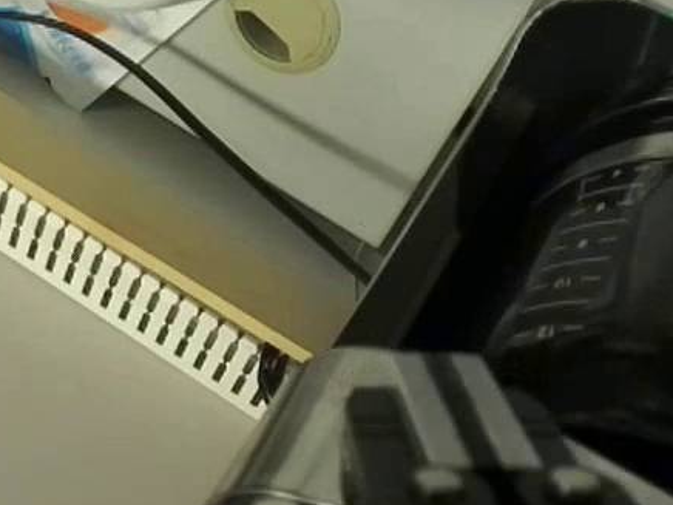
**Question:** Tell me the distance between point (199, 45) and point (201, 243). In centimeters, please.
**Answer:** 13.5 centimetres

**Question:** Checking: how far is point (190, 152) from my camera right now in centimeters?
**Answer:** 72.9 centimetres

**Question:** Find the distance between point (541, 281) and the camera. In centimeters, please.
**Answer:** 34.2 centimetres

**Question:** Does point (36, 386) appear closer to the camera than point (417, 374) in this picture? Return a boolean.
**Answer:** false

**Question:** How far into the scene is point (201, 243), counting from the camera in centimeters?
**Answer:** 63.0 centimetres

